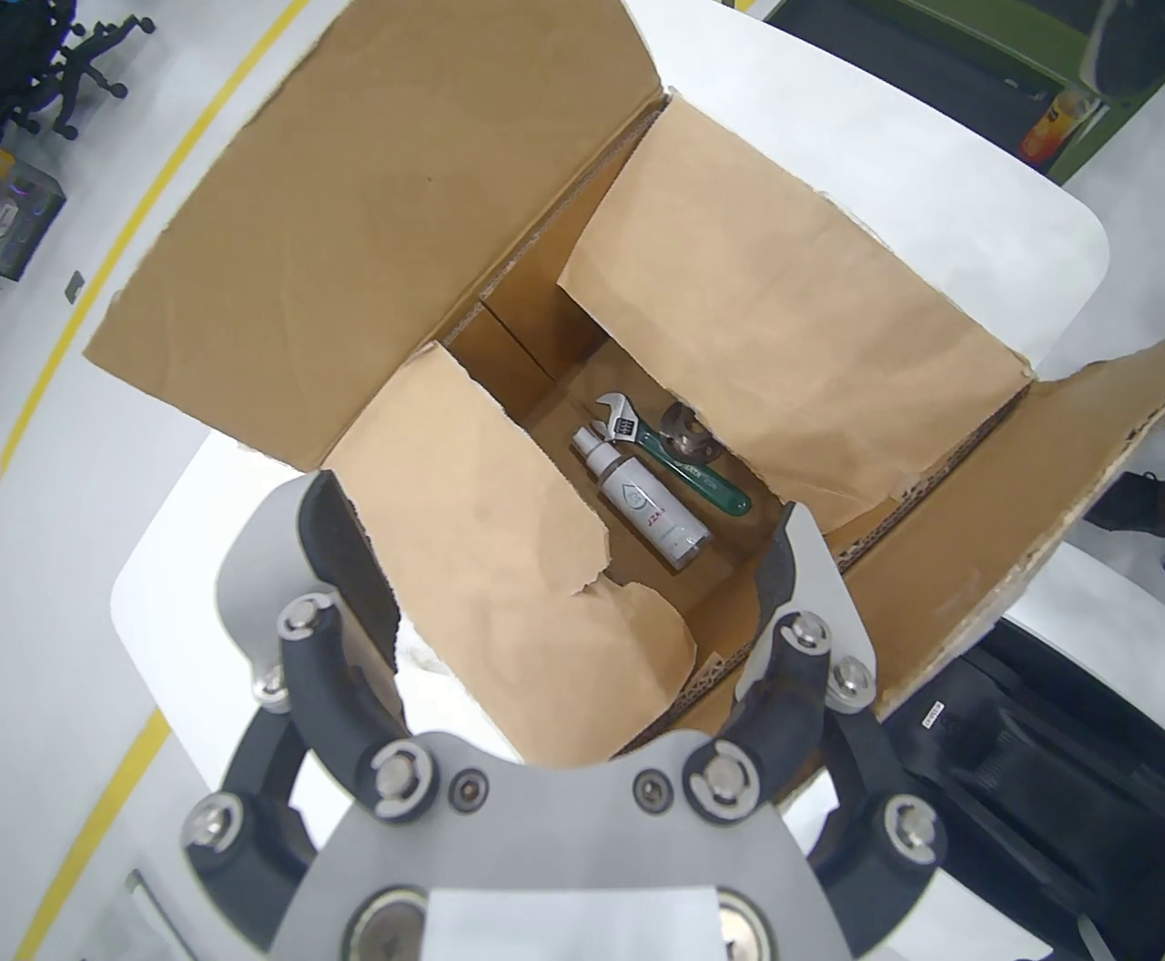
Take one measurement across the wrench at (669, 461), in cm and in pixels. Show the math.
Real size ≈ 13.6 cm
Edge pixels: (610, 413), (737, 516)
Apparent size = √((737 − 610)² + (516 − 413)²) = 164 px
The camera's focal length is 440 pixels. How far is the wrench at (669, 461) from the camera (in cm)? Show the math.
Distance = focal length × real size / apparent size = 440 × 13.6 / 164 = 36.5 cm
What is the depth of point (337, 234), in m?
0.215
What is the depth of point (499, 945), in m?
0.044
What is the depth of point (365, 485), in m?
0.258
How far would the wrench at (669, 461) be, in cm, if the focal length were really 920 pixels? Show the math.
Distance = focal length × real size / apparent size = 920 × 13.6 / 164 = 76.3 cm
